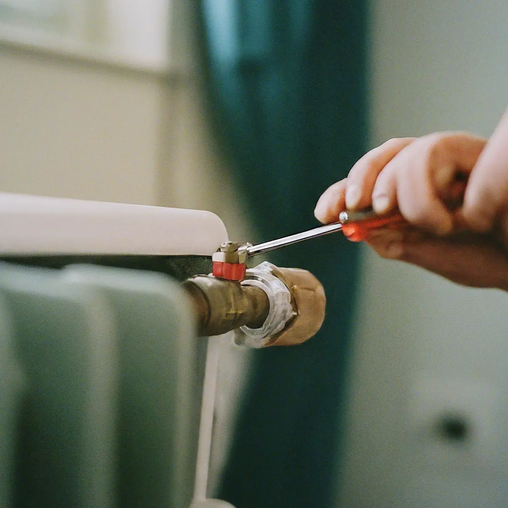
Prompt: What would you say the width of the metal pipe at (225, 304) is?
Response: 3cm.

